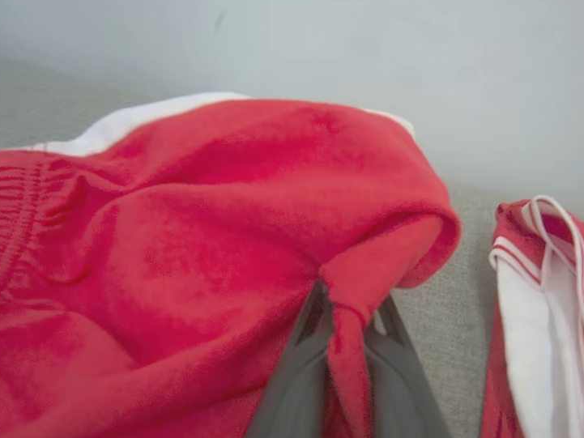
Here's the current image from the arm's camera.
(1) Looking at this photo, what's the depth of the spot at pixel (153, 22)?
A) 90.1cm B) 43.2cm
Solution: B) 43.2cm
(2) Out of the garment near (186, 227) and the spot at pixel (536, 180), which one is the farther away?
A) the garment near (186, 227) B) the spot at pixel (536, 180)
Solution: B) the spot at pixel (536, 180)
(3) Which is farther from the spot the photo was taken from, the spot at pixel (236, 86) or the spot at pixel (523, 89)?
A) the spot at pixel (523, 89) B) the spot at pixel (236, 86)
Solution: B) the spot at pixel (236, 86)
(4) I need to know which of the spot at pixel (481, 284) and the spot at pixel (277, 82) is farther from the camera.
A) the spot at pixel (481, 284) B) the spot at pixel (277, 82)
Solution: B) the spot at pixel (277, 82)
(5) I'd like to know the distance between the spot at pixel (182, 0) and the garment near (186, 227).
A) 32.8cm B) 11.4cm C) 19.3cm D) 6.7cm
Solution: A) 32.8cm
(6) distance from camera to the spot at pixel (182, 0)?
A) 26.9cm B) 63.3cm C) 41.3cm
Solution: C) 41.3cm
